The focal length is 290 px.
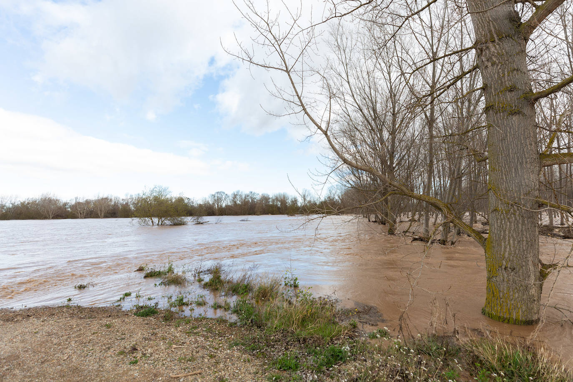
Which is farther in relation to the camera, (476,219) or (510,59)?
(476,219)

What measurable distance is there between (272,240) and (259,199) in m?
55.9

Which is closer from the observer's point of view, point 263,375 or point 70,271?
point 263,375

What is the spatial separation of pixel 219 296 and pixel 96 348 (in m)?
3.26

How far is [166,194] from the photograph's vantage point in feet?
131

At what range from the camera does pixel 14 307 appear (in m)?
6.84

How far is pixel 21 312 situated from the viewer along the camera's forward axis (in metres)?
6.27

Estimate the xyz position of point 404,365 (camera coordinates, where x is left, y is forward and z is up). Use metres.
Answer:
(-1.35, 3.32, -2.01)

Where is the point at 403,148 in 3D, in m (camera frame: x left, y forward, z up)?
(-7.04, 17.48, 2.56)

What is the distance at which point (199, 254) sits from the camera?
48.3 feet

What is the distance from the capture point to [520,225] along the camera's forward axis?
13.8 feet

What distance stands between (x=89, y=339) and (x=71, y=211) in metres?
76.2

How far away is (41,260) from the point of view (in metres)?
13.0

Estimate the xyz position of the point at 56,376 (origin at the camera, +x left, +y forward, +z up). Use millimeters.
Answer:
(2794, 3510, -2253)

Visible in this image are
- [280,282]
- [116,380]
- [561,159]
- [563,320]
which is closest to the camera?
[116,380]

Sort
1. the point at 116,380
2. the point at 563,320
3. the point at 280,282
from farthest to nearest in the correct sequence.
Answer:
the point at 280,282, the point at 563,320, the point at 116,380

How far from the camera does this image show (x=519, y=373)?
10.1ft

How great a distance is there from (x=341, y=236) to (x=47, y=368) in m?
18.4

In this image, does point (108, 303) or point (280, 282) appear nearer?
point (108, 303)

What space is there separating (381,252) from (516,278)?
9.61 meters

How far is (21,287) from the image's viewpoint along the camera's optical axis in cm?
873

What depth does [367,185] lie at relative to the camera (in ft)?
58.2

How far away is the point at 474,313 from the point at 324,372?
141 inches
